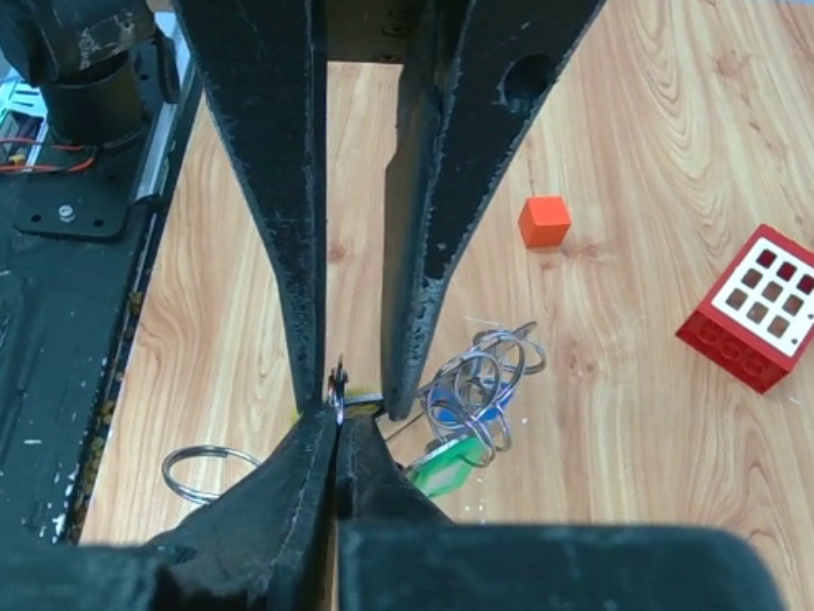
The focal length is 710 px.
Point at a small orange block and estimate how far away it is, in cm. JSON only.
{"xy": [544, 221], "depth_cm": 46.7}
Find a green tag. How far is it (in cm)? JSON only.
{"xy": [439, 466], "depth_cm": 39.9}
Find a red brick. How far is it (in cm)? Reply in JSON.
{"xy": [762, 307], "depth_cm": 43.2}
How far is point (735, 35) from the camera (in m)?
0.623
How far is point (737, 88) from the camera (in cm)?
58.6
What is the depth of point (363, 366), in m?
0.429
